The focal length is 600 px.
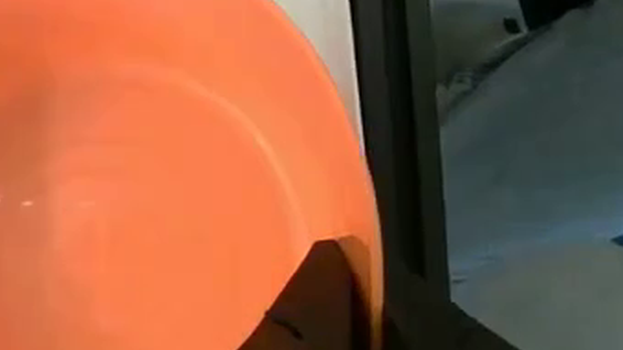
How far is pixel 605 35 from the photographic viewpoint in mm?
328

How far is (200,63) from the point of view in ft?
0.368

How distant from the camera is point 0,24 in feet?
0.355

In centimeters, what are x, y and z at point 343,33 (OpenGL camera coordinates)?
(0.8, 3.4, -14.5)

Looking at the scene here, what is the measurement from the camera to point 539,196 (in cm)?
33.9

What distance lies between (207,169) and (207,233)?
0.045 feet

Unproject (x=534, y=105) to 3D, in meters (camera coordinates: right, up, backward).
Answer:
(0.125, 0.039, -0.334)

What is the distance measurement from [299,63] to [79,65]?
0.053 meters

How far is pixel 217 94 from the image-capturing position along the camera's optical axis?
4.63 inches

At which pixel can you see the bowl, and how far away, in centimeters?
(10, 182), 12.7 centimeters

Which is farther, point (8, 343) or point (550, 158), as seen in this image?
point (550, 158)

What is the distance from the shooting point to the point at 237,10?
93 millimetres

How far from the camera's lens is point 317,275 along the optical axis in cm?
9.1

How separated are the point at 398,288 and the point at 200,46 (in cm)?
5.6

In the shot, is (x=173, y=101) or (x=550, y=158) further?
(x=550, y=158)

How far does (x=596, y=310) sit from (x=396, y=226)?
83.0 centimetres

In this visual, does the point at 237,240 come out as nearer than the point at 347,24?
Yes

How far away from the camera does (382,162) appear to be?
14.9 centimetres
